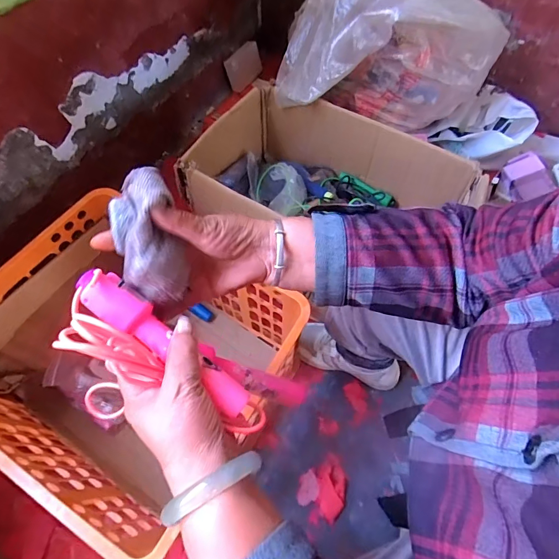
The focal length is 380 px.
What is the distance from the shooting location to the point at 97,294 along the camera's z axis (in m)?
0.307

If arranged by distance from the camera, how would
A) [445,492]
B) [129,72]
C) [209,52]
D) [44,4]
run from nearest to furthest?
1. [445,492]
2. [44,4]
3. [129,72]
4. [209,52]

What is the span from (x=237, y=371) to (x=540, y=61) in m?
1.188

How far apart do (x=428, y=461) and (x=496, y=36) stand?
853 millimetres

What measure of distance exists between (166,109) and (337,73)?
556 mm

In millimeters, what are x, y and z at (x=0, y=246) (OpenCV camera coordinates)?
(-599, -79, 845)

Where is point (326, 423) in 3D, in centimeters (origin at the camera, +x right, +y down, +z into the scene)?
(9.9, 28.5, 78.9)

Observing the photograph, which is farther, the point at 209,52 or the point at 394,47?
the point at 209,52

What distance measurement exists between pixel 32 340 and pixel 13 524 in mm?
329

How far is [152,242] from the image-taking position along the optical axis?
298 millimetres

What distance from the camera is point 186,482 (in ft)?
0.899

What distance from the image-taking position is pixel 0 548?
0.702 m

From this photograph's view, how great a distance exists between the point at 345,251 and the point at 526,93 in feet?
3.634

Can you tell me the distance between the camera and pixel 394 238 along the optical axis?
34.1cm

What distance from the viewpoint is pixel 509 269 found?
29.6 cm

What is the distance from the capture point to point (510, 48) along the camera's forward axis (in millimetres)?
956

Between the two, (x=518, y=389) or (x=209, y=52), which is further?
(x=209, y=52)

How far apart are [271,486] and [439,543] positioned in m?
0.539

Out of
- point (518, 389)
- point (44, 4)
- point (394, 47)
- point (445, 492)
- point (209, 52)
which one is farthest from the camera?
point (209, 52)

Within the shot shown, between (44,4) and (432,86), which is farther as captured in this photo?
(432,86)

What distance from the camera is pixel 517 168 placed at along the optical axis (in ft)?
3.072

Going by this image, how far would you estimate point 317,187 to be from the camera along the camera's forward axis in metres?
0.873

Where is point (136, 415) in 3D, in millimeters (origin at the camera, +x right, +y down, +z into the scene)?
(-105, 99, 299)
